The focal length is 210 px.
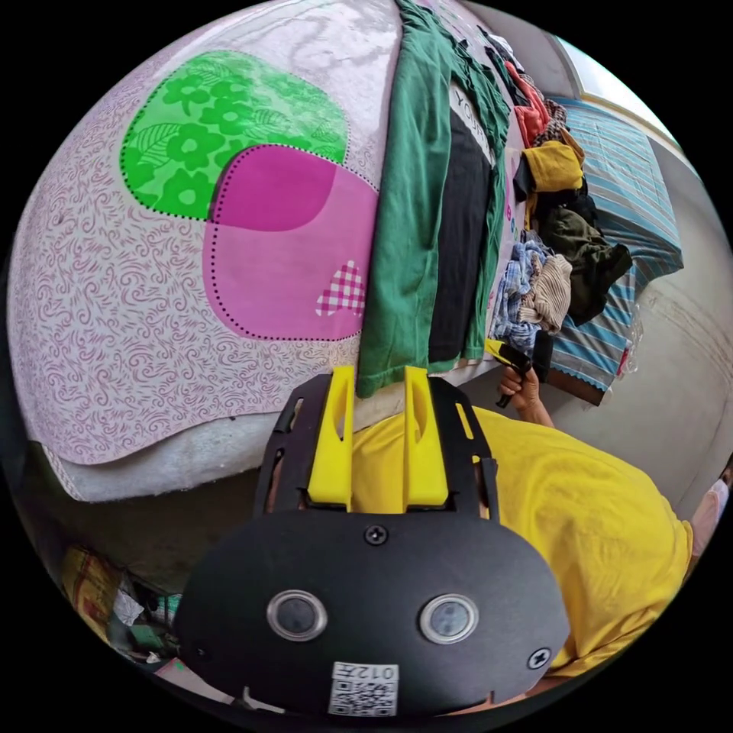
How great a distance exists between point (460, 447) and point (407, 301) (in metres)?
0.131

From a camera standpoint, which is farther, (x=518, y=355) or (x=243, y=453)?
(x=518, y=355)

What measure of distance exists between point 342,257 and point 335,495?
12.7 cm

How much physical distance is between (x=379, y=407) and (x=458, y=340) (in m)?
0.144

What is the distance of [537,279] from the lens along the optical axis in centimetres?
42.8

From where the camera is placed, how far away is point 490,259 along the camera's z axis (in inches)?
11.20

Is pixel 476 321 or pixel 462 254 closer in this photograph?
pixel 462 254

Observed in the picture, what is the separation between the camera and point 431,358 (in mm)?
239

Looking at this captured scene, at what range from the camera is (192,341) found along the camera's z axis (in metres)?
0.082

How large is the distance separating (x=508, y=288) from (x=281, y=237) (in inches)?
19.22

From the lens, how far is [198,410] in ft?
0.310

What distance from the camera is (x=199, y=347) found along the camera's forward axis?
0.283 ft

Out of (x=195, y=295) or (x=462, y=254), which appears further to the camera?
(x=462, y=254)

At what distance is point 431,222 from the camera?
0.151 m

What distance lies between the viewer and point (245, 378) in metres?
0.111

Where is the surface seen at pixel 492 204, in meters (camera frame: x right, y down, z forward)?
(0.186, -0.256, 0.234)

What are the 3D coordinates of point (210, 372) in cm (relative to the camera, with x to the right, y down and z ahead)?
(-8.4, 0.0, 9.5)

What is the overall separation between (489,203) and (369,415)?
0.354 m

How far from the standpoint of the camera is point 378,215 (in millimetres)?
125

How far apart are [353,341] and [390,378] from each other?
0.053 m

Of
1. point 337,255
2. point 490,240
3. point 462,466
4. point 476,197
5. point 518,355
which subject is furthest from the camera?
point 518,355

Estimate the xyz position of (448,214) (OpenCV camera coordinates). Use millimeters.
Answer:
(83, -167, 181)

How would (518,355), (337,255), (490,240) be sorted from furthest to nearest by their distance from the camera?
(518,355) → (490,240) → (337,255)
